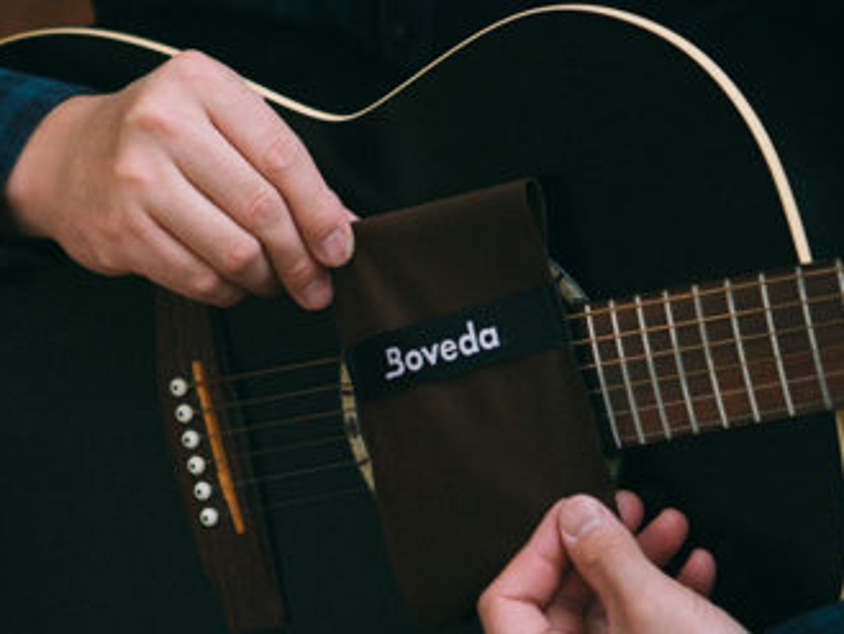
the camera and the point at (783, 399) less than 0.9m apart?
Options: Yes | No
Yes
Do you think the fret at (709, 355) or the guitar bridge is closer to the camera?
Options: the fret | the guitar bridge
the fret
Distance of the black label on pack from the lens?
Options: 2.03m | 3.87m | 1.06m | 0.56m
0.56m
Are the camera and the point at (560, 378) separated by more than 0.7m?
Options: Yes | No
No
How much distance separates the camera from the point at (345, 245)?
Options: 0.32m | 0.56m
0.56m
